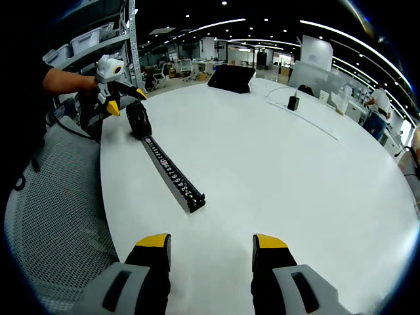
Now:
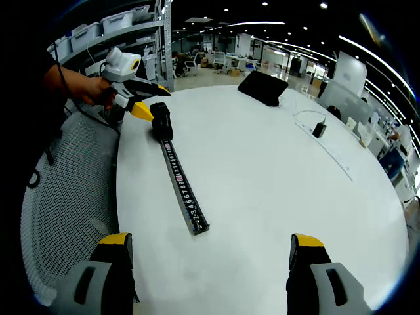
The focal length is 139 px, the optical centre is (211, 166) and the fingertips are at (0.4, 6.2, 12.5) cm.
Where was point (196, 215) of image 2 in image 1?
[188, 191]
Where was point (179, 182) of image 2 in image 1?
[164, 165]
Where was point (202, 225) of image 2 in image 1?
[197, 198]
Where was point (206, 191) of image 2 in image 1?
[195, 173]
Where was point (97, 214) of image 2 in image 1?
[84, 219]
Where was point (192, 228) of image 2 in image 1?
[187, 204]
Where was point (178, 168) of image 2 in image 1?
[162, 154]
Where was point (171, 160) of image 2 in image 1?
[153, 150]
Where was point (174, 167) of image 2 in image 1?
[158, 155]
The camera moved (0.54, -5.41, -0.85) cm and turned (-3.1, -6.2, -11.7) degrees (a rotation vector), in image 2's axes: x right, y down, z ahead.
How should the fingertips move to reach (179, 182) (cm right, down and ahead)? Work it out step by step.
Match in image 1: (164, 165)
Lens distortion: small
Corrected for the turn = (164, 165) rotated by (3.1, 6.2, 11.7) degrees = (182, 150)
Shift in y = 150 - 182 = -32 px
Pixels from centre = 150 - 166 = -16 px
Depth = (focal length · move down - pixels from centre · move ahead) / shift = (139 · (-5.41) - (-16) · (-0.85)) / (-32) = (-751.99 - 13.6) / (-32) = -765.59 / (-32) = 23.9 cm
Right of the camera ≈ -5.7 cm
Down from the camera ≈ 2.8 cm
From the fingertips = (right, down, depth) - fingertips = (-5.7, 2.8, 23.9) - (0.4, 6.2, 12.5) = (-6.1, -3.4, 11.4) cm
Is that point where the fingertips would close? no
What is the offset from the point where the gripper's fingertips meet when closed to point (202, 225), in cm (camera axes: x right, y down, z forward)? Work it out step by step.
Match in image 1: (197, 198)
Lens distortion: too large to triangulate
Depth ≈ 18.6 cm
Right of the camera ≈ -1.3 cm
Down from the camera ≈ 8.4 cm
From the fingertips = (right, down, depth) - fingertips = (-1.3, 8.4, 18.6) - (0.4, 6.2, 12.5) = (-1.7, 2.2, 6.1) cm
Is that point where the fingertips would close? no
